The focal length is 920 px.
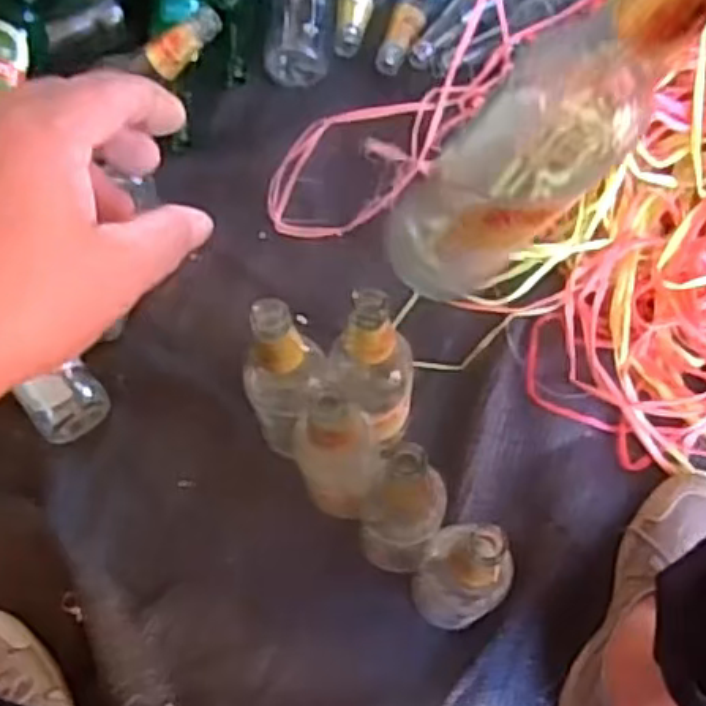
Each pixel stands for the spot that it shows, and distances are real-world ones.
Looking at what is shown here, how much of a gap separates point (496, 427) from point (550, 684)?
23.7 cm

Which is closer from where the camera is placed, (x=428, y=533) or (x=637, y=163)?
(x=428, y=533)

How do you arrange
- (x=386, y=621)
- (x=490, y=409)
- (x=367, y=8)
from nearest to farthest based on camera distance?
(x=386, y=621), (x=490, y=409), (x=367, y=8)

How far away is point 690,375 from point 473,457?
225 mm

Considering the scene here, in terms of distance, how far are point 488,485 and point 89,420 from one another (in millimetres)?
377

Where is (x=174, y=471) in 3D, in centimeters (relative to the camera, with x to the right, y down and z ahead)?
(-17.0, 11.4, 86.8)

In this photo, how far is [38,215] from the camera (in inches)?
12.27

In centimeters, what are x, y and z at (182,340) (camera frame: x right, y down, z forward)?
(-16.7, -1.1, 90.3)

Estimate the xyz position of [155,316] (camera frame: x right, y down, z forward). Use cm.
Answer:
(-19.3, -3.4, 90.6)

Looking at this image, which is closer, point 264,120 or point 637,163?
point 637,163

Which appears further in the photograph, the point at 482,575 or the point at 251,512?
the point at 251,512

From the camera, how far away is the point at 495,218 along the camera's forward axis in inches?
18.31

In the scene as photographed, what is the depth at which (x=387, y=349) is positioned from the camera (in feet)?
2.207

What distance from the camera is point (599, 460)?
0.845 meters

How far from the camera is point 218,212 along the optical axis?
3.131 feet

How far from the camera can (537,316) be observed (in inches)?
35.23

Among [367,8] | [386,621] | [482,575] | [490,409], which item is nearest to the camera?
[482,575]

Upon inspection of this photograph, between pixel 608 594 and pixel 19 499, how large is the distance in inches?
21.97

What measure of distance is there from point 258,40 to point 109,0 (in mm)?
162

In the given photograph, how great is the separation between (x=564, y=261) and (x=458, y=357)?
13.7 centimetres

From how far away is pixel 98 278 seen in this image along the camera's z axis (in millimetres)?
326

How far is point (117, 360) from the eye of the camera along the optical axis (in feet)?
2.910

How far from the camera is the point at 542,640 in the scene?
79.5cm
